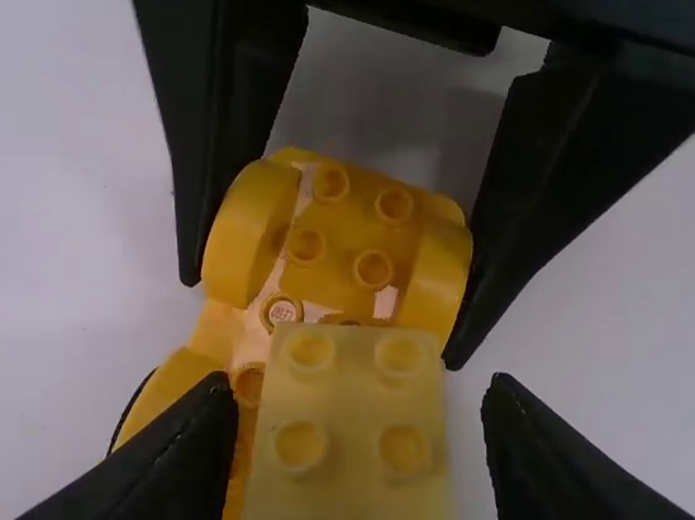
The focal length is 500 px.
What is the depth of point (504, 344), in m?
0.13
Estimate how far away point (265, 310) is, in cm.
10.9
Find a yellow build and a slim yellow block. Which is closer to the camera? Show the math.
Yellow build: at (320, 241), depth ≈ 11.2 cm
Slim yellow block: at (351, 447), depth ≈ 8.5 cm
Compare the depths: 8.5 < 11.2
Closer to the camera: slim yellow block
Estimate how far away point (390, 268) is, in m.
0.11
